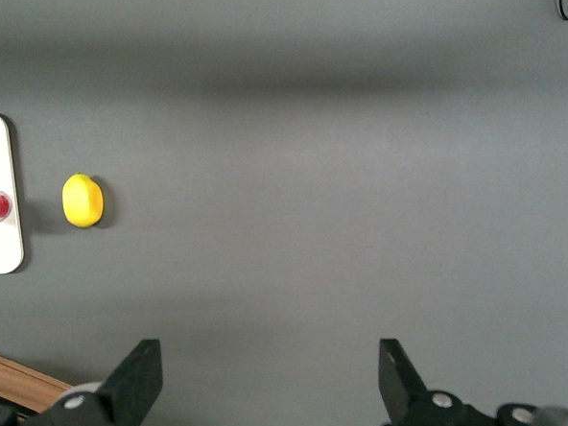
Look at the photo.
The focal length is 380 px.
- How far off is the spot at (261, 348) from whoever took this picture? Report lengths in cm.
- 61.5 cm
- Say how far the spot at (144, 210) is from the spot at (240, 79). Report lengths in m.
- 0.247 m
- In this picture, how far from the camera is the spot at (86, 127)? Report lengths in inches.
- 22.7 in
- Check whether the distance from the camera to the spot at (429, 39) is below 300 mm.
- no
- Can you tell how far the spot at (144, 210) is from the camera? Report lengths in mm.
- 588 mm
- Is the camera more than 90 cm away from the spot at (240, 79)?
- no
